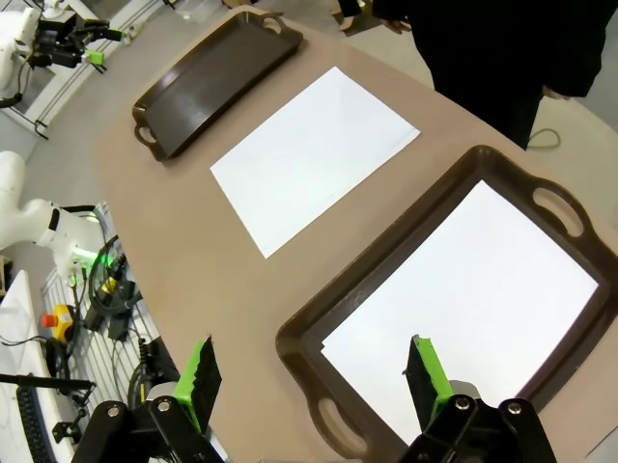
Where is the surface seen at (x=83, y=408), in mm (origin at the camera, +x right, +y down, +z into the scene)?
(-568, 416, 669)

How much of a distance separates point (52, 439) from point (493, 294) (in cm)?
102.7

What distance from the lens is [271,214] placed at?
0.527m

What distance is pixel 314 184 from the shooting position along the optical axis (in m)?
0.517

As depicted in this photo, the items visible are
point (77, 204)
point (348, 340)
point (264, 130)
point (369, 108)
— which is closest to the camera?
point (348, 340)

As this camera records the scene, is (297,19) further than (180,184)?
Yes

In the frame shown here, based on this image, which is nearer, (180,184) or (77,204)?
(180,184)

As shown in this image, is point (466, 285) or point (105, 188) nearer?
point (466, 285)

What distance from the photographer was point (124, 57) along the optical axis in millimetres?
3044

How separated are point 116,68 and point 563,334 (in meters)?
4.113

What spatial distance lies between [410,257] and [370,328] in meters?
0.102

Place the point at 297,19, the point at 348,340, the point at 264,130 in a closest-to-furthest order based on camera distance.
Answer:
the point at 348,340 < the point at 264,130 < the point at 297,19

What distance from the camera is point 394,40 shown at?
1707 mm

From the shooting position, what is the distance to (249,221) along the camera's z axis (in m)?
0.538

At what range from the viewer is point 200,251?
1.814ft

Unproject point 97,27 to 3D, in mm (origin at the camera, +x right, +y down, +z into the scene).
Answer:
(-421, -423, 499)

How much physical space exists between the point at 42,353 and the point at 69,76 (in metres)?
3.905

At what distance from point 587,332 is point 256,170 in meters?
0.542

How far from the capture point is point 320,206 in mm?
501

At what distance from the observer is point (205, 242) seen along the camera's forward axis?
55.6 centimetres

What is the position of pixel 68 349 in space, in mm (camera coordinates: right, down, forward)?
(-670, 297, 766)

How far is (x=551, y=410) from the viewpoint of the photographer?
300 mm

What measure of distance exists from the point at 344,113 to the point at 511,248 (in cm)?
33.4
